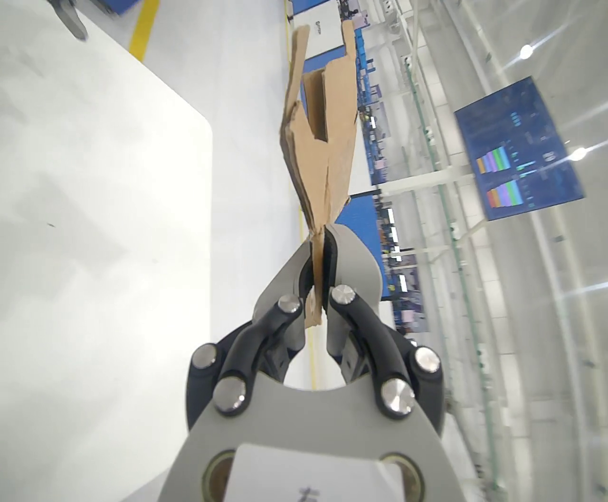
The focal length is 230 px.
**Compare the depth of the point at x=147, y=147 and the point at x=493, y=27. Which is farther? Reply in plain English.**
Farther: the point at x=493, y=27

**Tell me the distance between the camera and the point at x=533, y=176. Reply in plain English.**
Estimated at 2.70 m.

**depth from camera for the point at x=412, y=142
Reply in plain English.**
I'd say 4.19 m.

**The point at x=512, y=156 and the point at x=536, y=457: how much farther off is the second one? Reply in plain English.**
About 0.52 m.

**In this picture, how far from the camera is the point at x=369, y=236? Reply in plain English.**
I'd estimate 3.25 m.

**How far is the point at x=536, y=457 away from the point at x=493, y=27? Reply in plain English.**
It comes to 7.13 m.

